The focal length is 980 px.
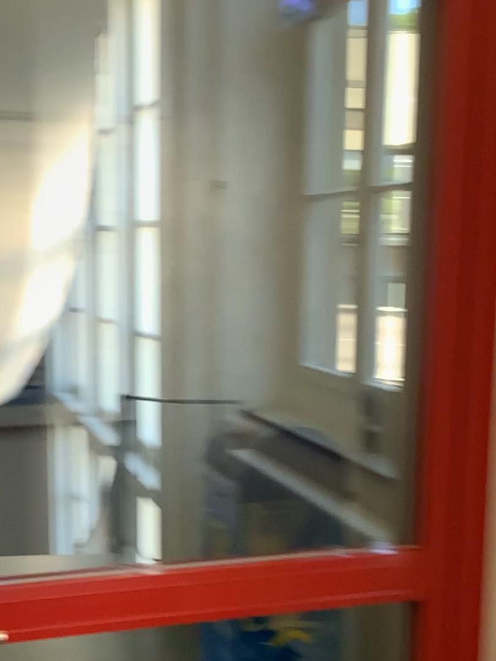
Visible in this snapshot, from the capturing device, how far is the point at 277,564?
5.37 feet

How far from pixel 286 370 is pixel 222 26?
1.52 metres

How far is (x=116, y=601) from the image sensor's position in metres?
1.58

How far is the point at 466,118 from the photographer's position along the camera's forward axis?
5.55 feet

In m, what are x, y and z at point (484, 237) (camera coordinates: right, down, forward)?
(0.40, -0.16, 1.71)

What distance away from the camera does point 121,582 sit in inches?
62.2

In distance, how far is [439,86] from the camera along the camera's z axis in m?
1.68

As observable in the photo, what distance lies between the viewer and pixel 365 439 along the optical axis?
10.6ft

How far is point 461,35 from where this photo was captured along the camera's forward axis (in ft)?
5.50

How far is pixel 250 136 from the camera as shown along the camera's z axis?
159 inches

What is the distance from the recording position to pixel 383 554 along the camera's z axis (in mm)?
1766

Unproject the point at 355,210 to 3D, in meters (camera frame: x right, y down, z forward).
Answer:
(0.35, -0.39, 3.27)

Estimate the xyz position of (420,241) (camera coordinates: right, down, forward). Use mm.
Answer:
(292, -149, 1712)
